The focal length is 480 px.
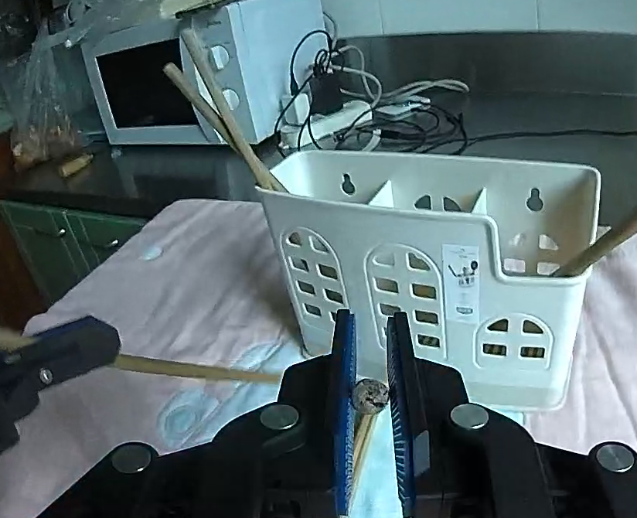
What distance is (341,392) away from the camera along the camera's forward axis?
3.79 inches

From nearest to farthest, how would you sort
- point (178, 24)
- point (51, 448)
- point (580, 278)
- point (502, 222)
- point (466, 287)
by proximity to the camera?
point (580, 278) < point (466, 287) < point (502, 222) < point (51, 448) < point (178, 24)

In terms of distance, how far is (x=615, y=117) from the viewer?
2.190ft

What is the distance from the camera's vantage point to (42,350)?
0.159 meters

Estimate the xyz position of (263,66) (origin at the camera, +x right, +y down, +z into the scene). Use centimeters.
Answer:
(-9.6, -31.9, 74.8)

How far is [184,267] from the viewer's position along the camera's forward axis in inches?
19.53

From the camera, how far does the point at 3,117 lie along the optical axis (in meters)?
1.118

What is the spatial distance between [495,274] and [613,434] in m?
0.139

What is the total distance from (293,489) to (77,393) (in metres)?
0.360

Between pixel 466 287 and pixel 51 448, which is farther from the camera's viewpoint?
pixel 51 448

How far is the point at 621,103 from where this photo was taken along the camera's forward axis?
71.5 cm

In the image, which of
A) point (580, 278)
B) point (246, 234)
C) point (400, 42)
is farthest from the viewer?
point (400, 42)

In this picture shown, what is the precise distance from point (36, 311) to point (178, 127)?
2.658 ft

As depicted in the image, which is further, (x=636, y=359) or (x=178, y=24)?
(x=178, y=24)

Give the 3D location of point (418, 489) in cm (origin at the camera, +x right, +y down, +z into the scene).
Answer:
(1.5, 3.8, 7.0)

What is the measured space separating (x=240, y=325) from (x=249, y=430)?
12.93 inches

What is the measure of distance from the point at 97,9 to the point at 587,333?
38.57 inches

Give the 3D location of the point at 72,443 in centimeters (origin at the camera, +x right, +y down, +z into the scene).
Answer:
(-19.3, 14.7, 31.7)

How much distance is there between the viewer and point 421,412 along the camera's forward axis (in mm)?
84

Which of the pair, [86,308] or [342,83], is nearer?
[86,308]

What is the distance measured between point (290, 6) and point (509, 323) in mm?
749

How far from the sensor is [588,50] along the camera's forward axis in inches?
29.14

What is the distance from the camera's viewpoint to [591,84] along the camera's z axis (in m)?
0.772
